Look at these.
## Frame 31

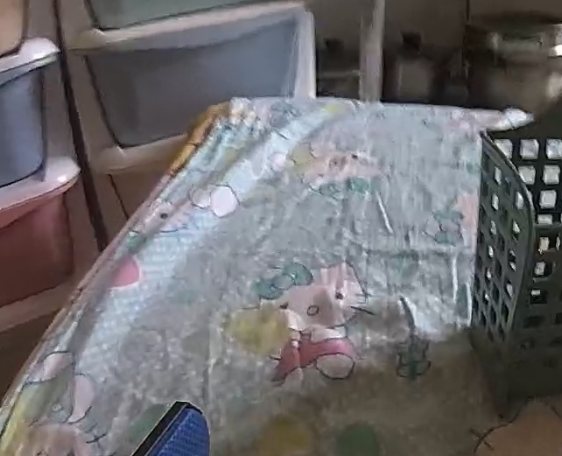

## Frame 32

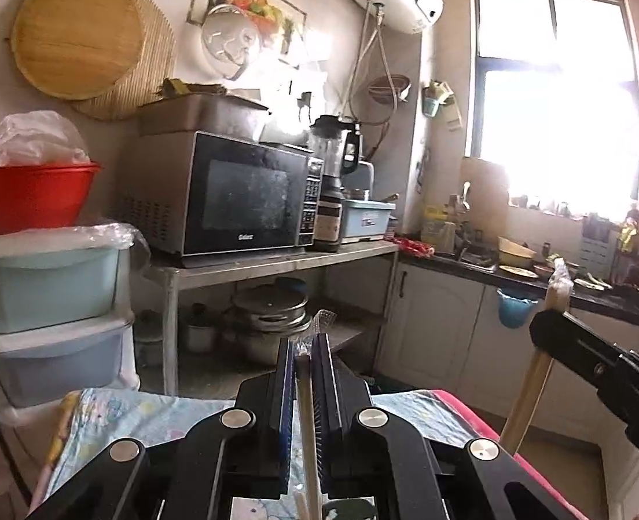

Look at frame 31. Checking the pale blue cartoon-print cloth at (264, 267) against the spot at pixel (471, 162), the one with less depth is the pale blue cartoon-print cloth at (264, 267).
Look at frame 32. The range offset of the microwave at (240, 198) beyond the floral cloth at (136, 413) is 276 mm.
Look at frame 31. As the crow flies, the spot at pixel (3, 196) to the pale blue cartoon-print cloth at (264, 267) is 450 mm.
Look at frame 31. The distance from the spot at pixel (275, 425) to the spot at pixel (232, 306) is 101 mm.
